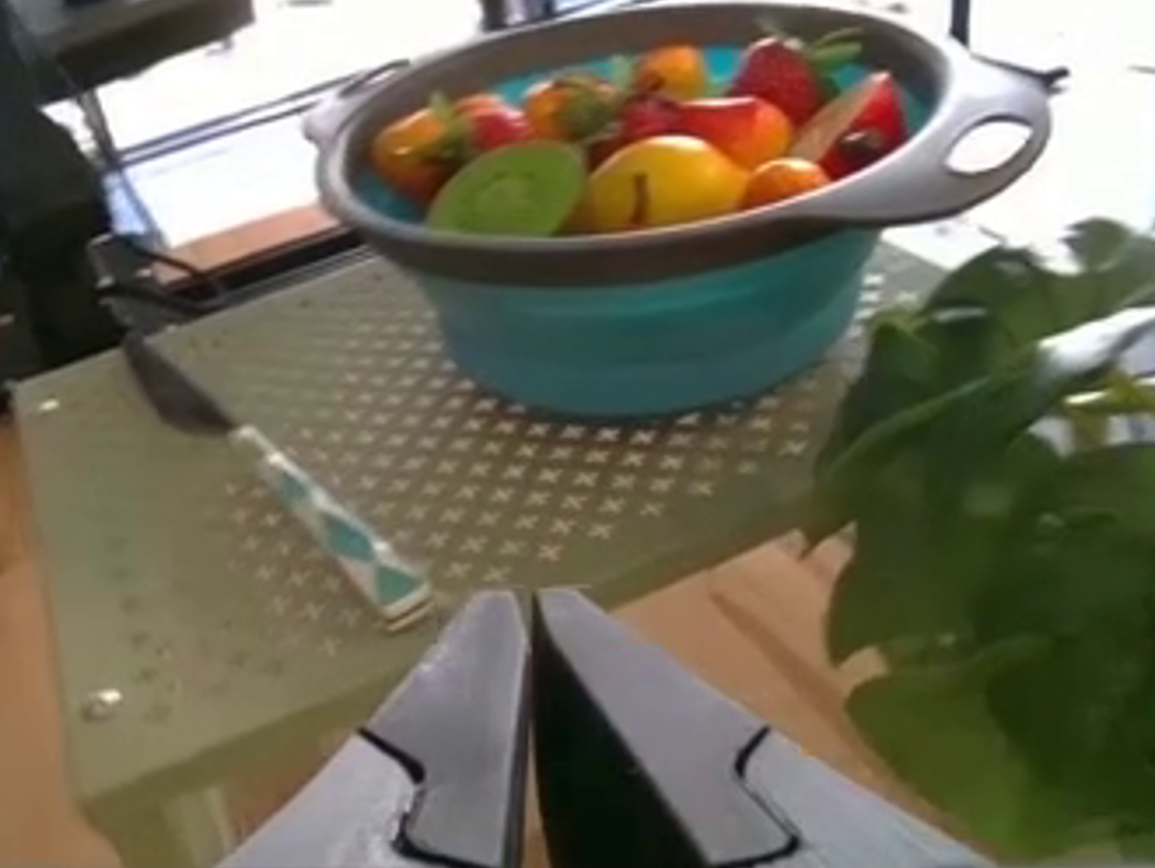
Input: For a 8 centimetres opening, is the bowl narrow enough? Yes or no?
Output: no
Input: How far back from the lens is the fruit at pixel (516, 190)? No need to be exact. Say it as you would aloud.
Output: thirty-two centimetres
